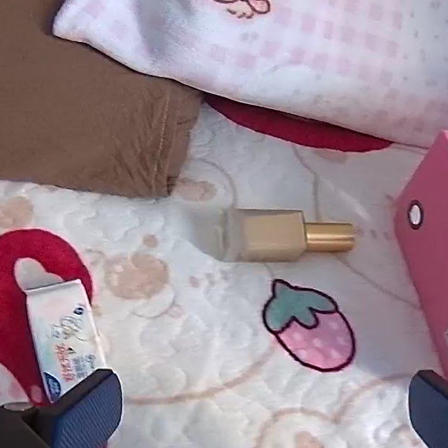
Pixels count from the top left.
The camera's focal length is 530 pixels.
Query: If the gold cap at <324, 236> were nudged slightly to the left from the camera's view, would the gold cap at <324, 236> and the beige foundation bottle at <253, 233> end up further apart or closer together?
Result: Closer together
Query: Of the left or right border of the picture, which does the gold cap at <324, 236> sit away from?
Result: Left
